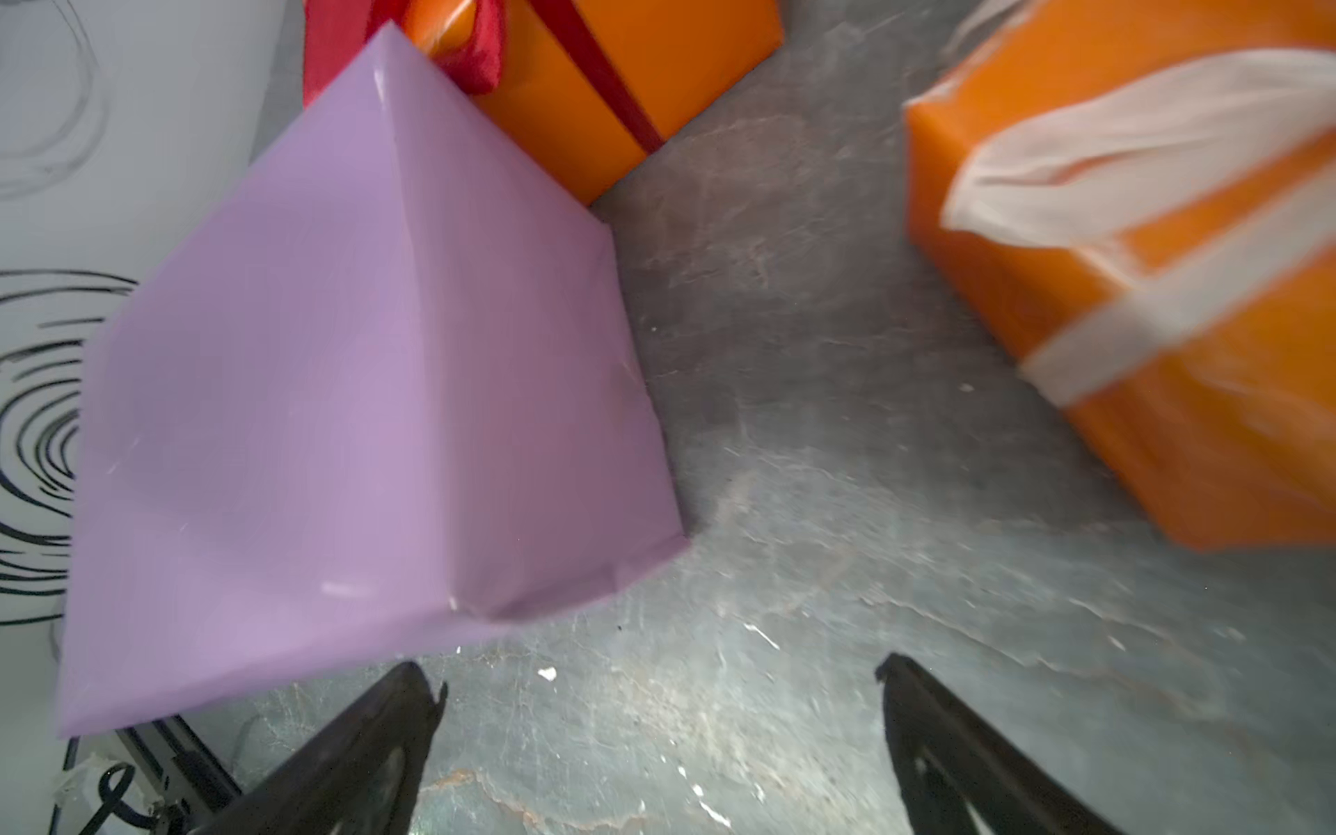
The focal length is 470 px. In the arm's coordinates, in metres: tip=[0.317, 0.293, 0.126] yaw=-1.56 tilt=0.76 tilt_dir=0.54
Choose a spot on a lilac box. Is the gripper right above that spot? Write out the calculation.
Lilac box: at (362, 404)
Where the gripper would land: (774, 590)
Gap right in the image ~ -0.079 m
Gap up in the image ~ 0.057 m
Image right, in the arm's axes = (cos(yaw), sin(yaw)) = (cos(-1.56), sin(-1.56)) = (0.011, -1.000)
Image up, in the arm's axes = (-sin(yaw), cos(yaw)) = (1.000, 0.011)
Move = gap right * image right + gap up * image up = -0.079 * (0.011, -1.000) + 0.057 * (1.000, 0.011) = (0.056, 0.080) m
New position = tip + move = (0.317, 0.293) + (0.056, 0.080) = (0.373, 0.373) m
Length of the move = sqrt(0.056**2 + 0.080**2) = 0.098 m
Lined up (within 0.02 m)? 0.098 >= 0.02, so no
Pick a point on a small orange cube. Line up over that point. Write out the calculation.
Small orange cube: at (1157, 325)
Where the gripper would land: (774, 590)
Gap right in the image ~ 0.098 m
Gap up in the image ~ 0.068 m
Image right, in the arm's axes = (cos(yaw), sin(yaw)) = (cos(-1.56), sin(-1.56)) = (0.011, -1.000)
Image up, in the arm's axes = (-sin(yaw), cos(yaw)) = (1.000, 0.011)
Move = gap right * image right + gap up * image up = 0.098 * (0.011, -1.000) + 0.068 * (1.000, 0.011) = (0.069, -0.097) m
New position = tip + move = (0.317, 0.293) + (0.069, -0.097) = (0.386, 0.196) m
Length of the move = sqrt(0.069**2 + (-0.097)**2) = 0.119 m
Already lined up (within 0.02 m)? 0.119 >= 0.02, so no
